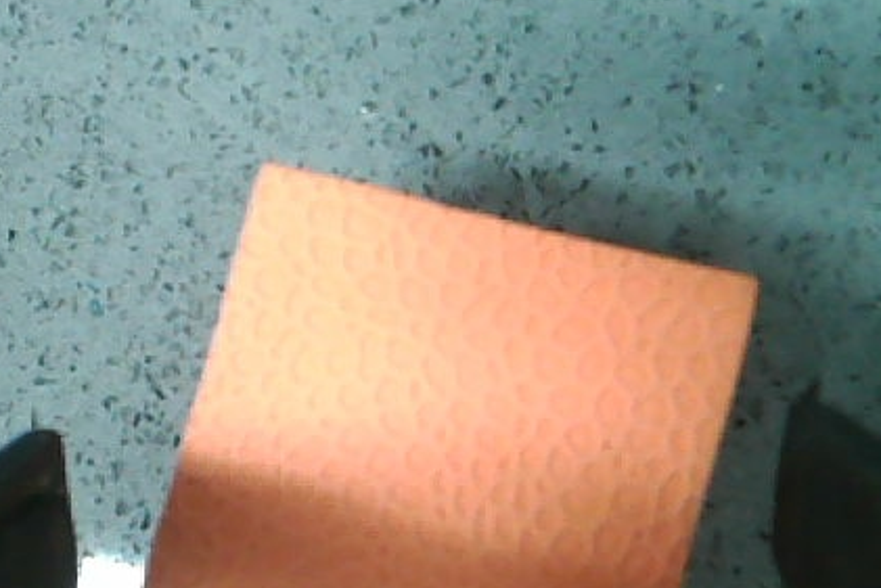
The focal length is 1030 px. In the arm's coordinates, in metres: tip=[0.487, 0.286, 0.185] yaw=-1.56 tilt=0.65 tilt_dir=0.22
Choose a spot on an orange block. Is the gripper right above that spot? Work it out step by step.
Orange block: pixel (457, 421)
Spot straight below the gripper: (432, 492)
Offset right in the picture: about 0.004 m
Offset up in the picture: about 0.007 m
Picture right, in the arm's axes = (cos(yaw), sin(yaw)) = (cos(-1.56), sin(-1.56)) = (0.011, -1.000)
Picture up, in the arm's axes = (-sin(yaw), cos(yaw)) = (1.000, 0.011)
Move = offset right * picture right + offset up * picture up = 0.004 * (0.011, -1.000) + 0.007 * (1.000, 0.011) = (0.007, -0.004) m
Target = tip + move = (0.487, 0.286) + (0.007, -0.004) = (0.494, 0.282) m
Distance to move = sqrt(0.007^2 + (-0.004)^2) = 0.008 m
Lined up (within 0.02 m)? 0.008 < 0.02, so yes
